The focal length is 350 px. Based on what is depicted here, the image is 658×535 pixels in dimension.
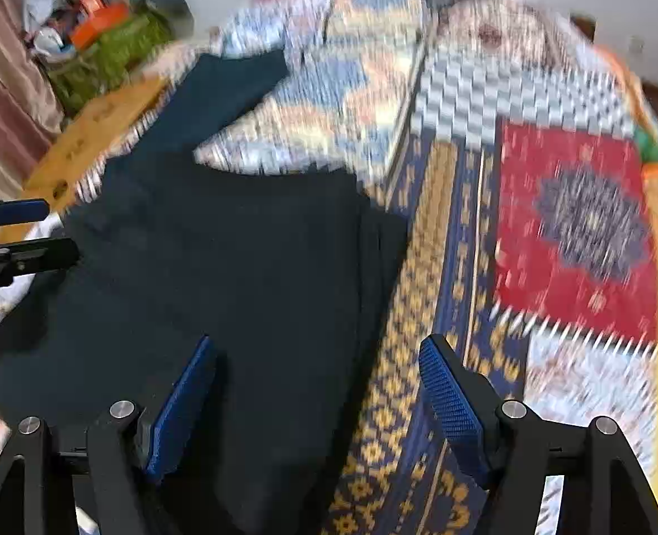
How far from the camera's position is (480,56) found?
1.077ft

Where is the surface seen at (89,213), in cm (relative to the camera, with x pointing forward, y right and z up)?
(18.7, -15.8, 3.5)

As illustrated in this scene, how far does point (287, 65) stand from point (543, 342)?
49.9 cm

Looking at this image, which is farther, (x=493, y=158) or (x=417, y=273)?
(x=493, y=158)

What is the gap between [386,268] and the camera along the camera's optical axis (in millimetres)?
190

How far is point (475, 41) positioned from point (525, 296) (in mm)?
352

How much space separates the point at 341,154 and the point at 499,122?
164 millimetres

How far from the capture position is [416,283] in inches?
7.80

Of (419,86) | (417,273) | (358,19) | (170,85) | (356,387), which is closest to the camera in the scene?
(356,387)

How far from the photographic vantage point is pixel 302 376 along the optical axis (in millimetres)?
138

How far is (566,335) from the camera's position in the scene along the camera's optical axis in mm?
189

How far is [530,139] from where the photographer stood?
270 mm

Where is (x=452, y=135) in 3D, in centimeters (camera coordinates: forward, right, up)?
(28.6, 11.4, 12.0)

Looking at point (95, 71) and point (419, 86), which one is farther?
point (95, 71)

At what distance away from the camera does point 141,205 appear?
190mm

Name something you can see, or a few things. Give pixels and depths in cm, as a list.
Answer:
- pants [225, 263]: 16.8 cm

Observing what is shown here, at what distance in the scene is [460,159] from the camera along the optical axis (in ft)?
0.902

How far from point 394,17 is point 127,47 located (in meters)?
1.257
